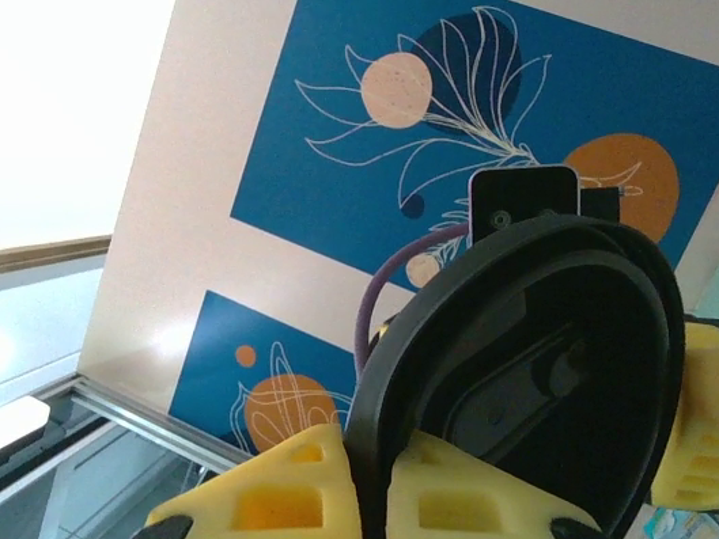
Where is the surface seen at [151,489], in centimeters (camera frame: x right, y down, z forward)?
(-166.1, 175.9, 426.3)

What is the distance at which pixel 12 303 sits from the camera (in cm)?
223.5

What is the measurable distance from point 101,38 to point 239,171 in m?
1.652

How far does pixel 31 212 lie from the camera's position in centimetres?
214.6

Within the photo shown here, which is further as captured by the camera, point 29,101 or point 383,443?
point 29,101

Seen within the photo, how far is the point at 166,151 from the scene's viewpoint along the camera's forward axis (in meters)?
0.826

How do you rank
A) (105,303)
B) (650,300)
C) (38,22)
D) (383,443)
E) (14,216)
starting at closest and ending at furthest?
1. (383,443)
2. (650,300)
3. (105,303)
4. (38,22)
5. (14,216)

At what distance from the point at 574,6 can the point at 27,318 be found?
248.6 cm

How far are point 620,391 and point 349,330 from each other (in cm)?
68.7

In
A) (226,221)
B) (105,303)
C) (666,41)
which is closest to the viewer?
(666,41)

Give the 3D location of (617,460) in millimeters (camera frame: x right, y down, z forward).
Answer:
(66, 49, 135)

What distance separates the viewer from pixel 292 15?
75.4cm

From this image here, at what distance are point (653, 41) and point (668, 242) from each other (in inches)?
10.08

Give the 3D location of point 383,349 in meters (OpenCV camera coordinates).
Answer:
(0.004, 0.012, 0.080)

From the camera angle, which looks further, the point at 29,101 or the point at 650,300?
the point at 29,101

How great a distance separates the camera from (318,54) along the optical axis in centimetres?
75.5

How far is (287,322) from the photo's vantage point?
0.827 meters

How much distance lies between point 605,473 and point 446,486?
0.087 meters

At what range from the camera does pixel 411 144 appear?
746 mm

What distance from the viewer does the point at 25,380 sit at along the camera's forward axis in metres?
2.499

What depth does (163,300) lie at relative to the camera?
2.852 feet

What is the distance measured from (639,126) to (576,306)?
2.216 feet

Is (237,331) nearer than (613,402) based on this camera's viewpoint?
No
